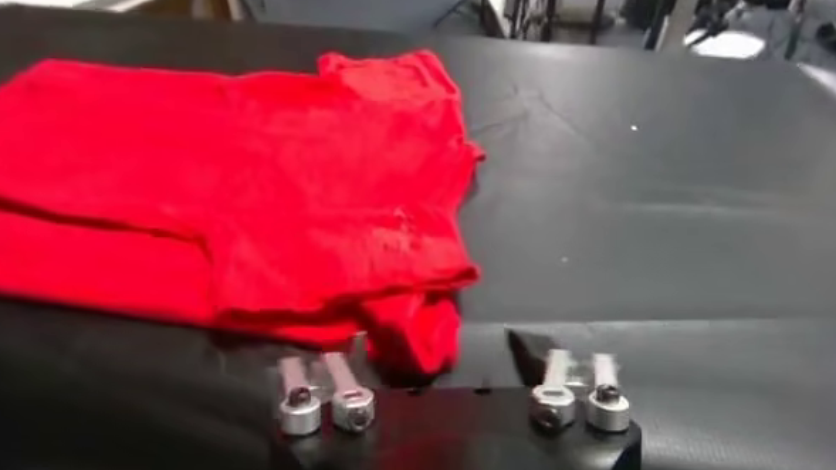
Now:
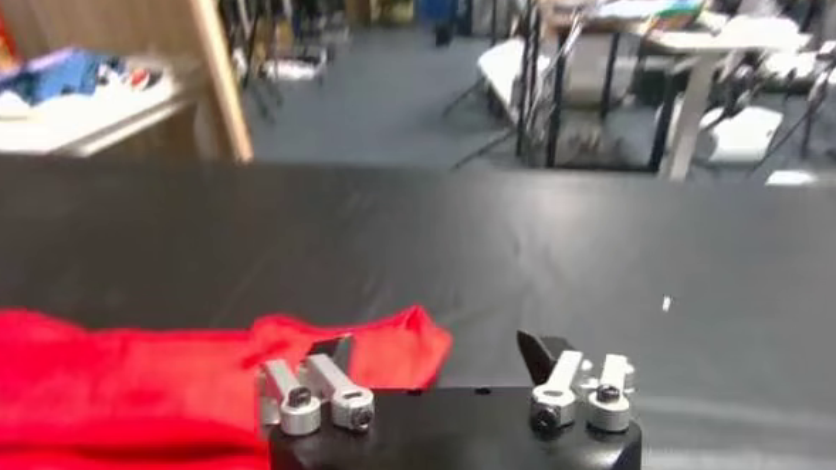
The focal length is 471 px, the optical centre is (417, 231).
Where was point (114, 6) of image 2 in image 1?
out of view
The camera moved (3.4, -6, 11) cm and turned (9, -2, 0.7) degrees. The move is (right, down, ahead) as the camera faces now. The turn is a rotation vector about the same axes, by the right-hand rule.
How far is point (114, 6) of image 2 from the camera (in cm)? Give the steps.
Match in image 1: out of view, so can't triangulate
Estimated depth: about 133.9 cm
